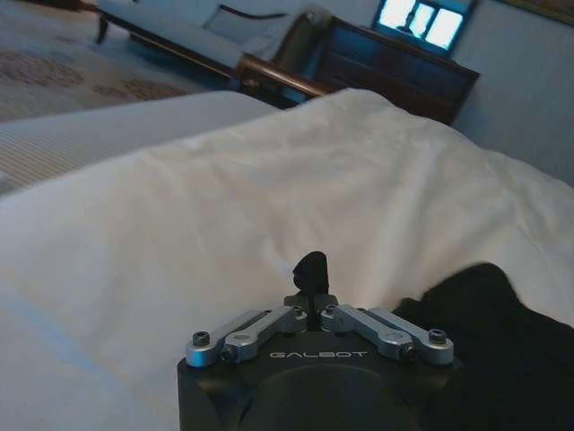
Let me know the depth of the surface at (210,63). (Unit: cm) 282.5 cm
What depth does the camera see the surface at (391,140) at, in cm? 84.6 cm
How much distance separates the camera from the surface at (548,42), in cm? 267.9 cm
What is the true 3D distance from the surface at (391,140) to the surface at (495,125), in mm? 2703 mm
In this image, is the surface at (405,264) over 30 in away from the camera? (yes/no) no
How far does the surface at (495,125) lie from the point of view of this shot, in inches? 117.9 in
